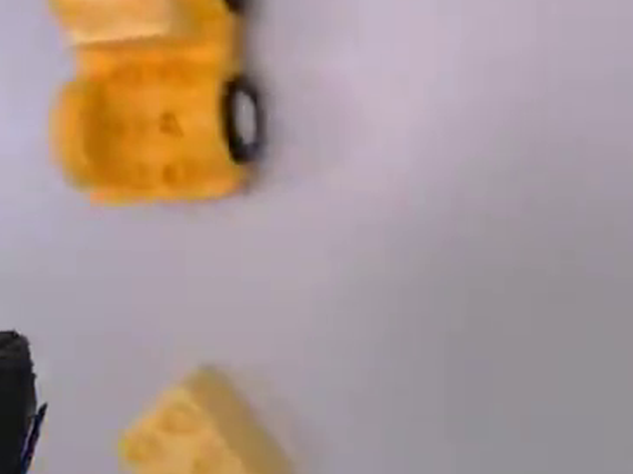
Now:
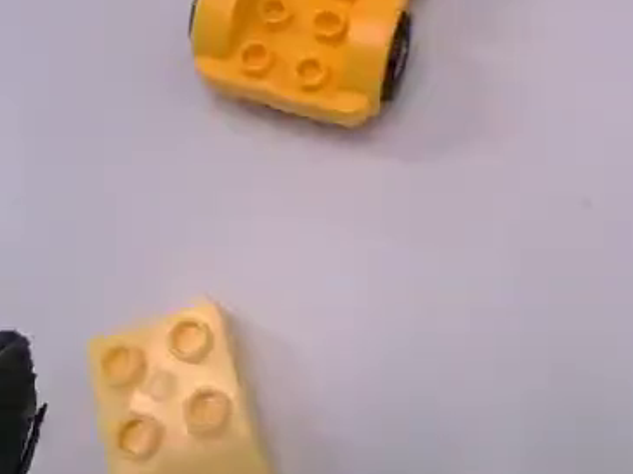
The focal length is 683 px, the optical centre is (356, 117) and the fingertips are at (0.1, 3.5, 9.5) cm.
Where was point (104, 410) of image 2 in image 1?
out of view
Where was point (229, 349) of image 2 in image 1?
[208, 415]
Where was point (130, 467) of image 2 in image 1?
out of view
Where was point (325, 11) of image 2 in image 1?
[164, 109]
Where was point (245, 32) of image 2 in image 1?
[108, 158]
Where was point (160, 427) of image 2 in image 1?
out of view
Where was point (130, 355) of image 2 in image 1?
[146, 442]
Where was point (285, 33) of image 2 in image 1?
[142, 141]
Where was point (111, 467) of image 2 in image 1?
out of view
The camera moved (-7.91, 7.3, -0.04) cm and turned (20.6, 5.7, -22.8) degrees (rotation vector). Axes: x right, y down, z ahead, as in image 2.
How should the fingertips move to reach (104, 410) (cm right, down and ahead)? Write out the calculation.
In image 1: out of view, so can't triangulate
Estimated depth ≈ 15.4 cm
Right of the camera = (x - centre x) × depth / focal length = (104 - 356) × 15.4 / 683 = -5.7 cm
Down from the camera = (y - centre y) × depth / focal length = (410 - 117) × 15.4 / 683 = 6.6 cm
Offset = (right, down, depth) - fingertips = (-5.7, 6.6, 15.4) - (0.1, 3.5, 9.5) = (-5.8, 3.1, 5.9) cm
Would the fingertips close on that exact spot? no
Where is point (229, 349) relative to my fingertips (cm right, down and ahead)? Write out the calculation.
In image 1: (208, 415)
Lens distortion: small
Corrected for the turn = (208, 415) rotated by (-20.6, -5.7, 22.8) degrees = (-107, 660)
Shift in x = -107 - 229 = -336 px
Pixels from centre = -107 - 356 = -463 px
Depth = (focal length × move right - pixels from centre × move ahead) / shift = (683 × (-7.91) - (-463) × (-0.04)) / (-336) = (-5402.53 - 18.52) / (-336) = -5421.05 / (-336) = 16.1 cm
Right of the camera = (x - centre x) × depth / focal length = (229 - 356) × 16.1 / 683 = -3.0 cm
Down from the camera = (y - centre y) × depth / focal length = (349 - 117) × 16.1 / 683 = 5.5 cm
Offset = (right, down, depth) - fingertips = (-3.0, 5.5, 16.1) - (0.1, 3.5, 9.5) = (-3.1, 2.0, 6.6) cm
Would the fingertips close on that exact spot? no
